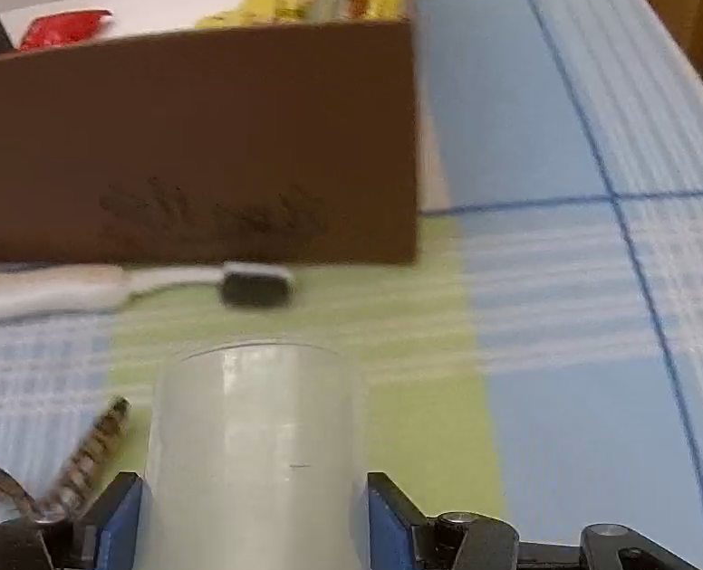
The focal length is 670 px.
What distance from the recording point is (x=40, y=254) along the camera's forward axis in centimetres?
28.6

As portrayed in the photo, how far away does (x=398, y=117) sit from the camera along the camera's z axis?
208mm

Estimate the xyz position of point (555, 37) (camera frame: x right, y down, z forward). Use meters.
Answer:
(0.119, -0.140, 0.356)

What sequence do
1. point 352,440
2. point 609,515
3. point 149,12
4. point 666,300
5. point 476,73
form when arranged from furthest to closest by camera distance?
point 149,12
point 476,73
point 666,300
point 609,515
point 352,440

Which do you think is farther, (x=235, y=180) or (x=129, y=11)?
(x=129, y=11)

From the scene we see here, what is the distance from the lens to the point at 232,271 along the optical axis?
271 millimetres

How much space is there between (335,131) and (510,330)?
103 millimetres

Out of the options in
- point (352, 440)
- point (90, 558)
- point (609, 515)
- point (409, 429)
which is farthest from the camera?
point (409, 429)

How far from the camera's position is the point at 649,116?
1.042 feet

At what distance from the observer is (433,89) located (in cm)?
33.8

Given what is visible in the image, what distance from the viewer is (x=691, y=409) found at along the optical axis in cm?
23.1

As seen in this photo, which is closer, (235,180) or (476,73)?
(235,180)

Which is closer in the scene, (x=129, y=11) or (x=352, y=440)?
(x=352, y=440)

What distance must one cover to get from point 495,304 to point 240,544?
0.579 ft

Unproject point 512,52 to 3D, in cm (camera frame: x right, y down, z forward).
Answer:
(9.1, -12.8, 35.1)

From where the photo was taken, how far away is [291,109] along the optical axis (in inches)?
8.18

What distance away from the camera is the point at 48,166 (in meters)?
0.234

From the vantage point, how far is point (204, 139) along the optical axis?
22.1cm

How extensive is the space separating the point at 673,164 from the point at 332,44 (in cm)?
19.7

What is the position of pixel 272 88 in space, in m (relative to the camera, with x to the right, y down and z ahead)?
(-0.023, -0.061, 0.201)

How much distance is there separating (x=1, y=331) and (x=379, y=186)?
0.181 meters

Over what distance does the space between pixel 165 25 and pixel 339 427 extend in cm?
34.6

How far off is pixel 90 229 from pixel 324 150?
0.364 feet
